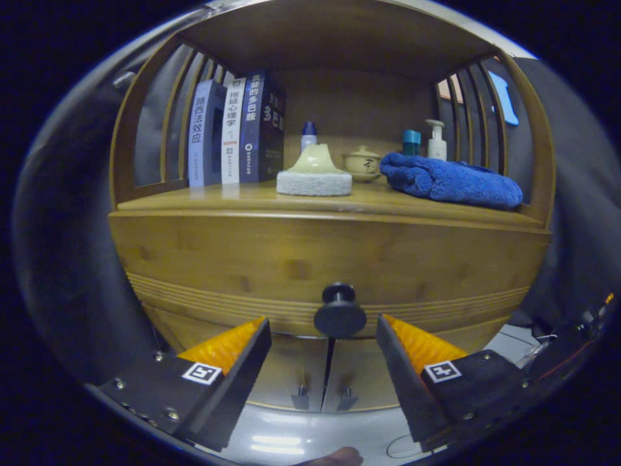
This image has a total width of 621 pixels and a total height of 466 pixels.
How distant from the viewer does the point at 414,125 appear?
0.427 metres

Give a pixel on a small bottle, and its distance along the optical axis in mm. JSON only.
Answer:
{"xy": [308, 136], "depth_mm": 369}

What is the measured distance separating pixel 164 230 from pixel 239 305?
0.109 metres

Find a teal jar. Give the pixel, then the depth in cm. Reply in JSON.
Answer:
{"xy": [411, 142], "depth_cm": 37.5}

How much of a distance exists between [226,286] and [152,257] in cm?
9.5

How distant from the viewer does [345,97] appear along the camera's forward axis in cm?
41.5

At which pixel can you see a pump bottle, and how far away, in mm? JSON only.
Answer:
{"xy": [436, 139], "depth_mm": 371}

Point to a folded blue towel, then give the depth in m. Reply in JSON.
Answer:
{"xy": [451, 181], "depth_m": 0.184}

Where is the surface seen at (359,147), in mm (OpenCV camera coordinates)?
(96, -199, 385)

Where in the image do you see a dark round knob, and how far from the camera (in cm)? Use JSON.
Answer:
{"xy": [339, 314], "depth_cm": 13.5}

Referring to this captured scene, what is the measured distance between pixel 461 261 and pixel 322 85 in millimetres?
531

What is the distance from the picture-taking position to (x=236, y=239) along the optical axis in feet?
0.538

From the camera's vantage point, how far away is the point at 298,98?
0.420 meters

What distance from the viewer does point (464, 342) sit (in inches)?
7.44

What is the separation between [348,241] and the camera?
158mm

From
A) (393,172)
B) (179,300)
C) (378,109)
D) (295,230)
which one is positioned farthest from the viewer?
(378,109)

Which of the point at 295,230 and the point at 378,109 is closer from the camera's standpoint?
the point at 295,230

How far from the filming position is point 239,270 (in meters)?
0.172

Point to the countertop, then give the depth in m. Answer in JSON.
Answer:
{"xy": [232, 197], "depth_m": 0.182}

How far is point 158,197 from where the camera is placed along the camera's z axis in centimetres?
22.2

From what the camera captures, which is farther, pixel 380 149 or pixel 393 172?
pixel 380 149

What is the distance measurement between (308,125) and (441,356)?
43.9 centimetres

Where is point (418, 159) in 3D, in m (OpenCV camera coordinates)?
(0.130, -0.105, 0.220)
